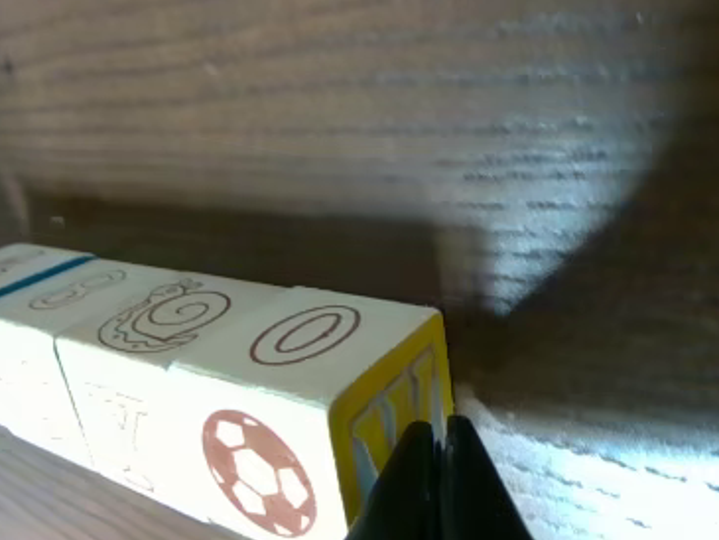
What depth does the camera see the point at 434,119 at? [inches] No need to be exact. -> 3 in
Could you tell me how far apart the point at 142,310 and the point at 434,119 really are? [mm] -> 61 mm
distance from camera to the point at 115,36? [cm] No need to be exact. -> 12 cm
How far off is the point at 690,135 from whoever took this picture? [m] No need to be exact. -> 0.07 m
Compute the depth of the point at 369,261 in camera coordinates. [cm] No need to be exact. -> 10 cm
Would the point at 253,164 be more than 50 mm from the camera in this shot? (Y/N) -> Y
